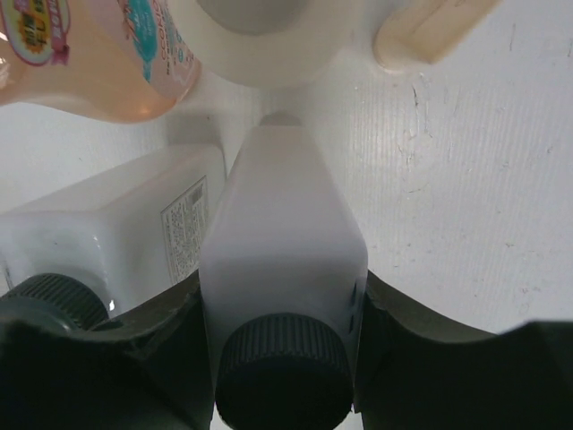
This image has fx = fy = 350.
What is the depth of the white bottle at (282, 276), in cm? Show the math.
Physical size ≈ 4.6 cm
Edges: (200, 276), (366, 276)
Size in pixels = 366 - 200 = 166 px
Depth = focal length × physical size / size in pixels = 350 × 4.6 / 166 = 9.7 cm
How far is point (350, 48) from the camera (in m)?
0.233
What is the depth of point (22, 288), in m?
0.112
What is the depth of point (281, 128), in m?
0.235
